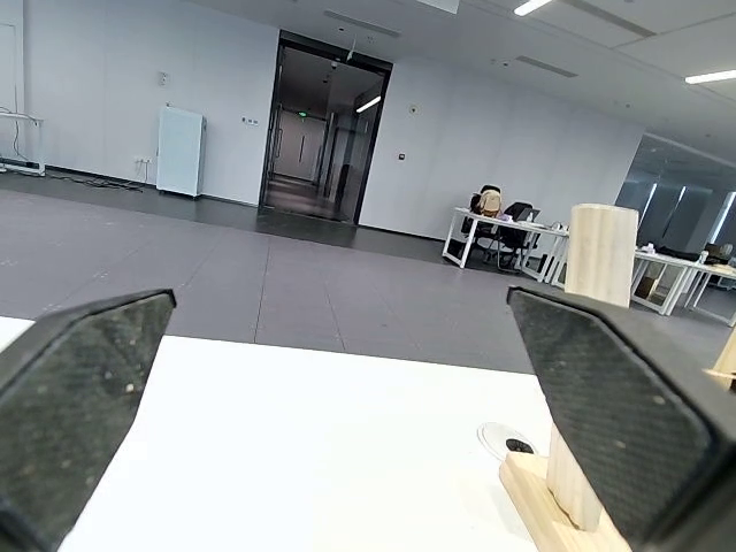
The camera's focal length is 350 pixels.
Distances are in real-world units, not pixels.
- Can you estimate how far the spot at x=536, y=438 is from the spot at x=589, y=396?
- Approximately 0.385 m.
- Depth reading at the spot at x=374, y=475?
- Somewhere near 0.287 m.
- Next, the distance between the spot at x=363, y=420 and the spot at x=519, y=512.
- About 0.150 m, straight-line.
